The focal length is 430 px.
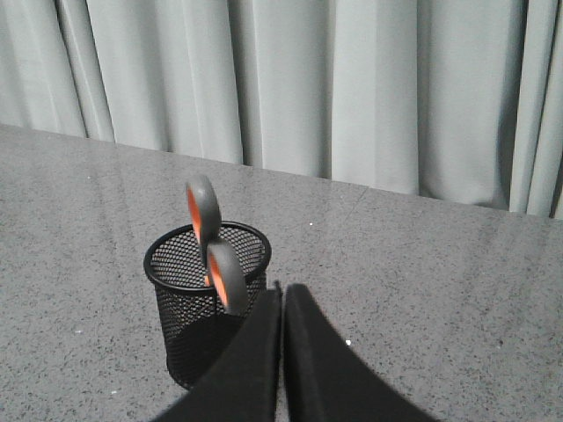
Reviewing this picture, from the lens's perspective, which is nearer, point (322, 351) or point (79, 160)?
point (322, 351)

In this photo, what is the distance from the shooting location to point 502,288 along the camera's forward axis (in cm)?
42.2

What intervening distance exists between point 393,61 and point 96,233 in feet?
1.40

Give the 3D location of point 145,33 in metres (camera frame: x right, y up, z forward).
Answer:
(-0.227, 0.274, 0.707)

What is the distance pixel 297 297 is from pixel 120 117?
762mm

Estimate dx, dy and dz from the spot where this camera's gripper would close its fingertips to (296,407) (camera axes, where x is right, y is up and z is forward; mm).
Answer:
(2, -9, -30)

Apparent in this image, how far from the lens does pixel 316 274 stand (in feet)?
1.46

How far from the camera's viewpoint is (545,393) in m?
0.32

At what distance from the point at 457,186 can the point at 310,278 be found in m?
0.32

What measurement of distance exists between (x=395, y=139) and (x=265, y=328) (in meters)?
0.55

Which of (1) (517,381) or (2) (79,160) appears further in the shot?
(2) (79,160)

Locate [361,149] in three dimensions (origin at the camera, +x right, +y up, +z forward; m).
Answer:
(0.111, 0.075, 0.622)

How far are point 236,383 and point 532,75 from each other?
55.7cm

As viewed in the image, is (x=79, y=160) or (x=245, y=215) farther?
(x=79, y=160)

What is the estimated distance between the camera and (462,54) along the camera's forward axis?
555mm

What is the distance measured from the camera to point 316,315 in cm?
9.4

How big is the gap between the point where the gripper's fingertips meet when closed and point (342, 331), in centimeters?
27.2

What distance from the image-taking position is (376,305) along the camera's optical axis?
40.2 cm

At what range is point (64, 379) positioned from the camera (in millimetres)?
328

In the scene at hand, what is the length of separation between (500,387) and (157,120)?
65.6 cm

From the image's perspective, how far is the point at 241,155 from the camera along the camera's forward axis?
72.9 centimetres

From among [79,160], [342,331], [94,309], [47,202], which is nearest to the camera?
[342,331]

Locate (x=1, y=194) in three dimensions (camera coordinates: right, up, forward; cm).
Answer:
(-40.3, 1.0, 61.8)

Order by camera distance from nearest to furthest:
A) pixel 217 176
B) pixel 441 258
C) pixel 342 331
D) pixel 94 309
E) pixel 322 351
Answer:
pixel 322 351, pixel 342 331, pixel 94 309, pixel 441 258, pixel 217 176

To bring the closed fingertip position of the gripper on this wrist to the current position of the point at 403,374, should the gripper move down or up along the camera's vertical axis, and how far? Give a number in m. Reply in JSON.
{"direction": "down", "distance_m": 0.100}

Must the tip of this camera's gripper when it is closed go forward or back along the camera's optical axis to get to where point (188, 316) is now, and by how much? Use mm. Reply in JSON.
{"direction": "forward", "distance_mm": 162}

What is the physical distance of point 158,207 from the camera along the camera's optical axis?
58.3 centimetres
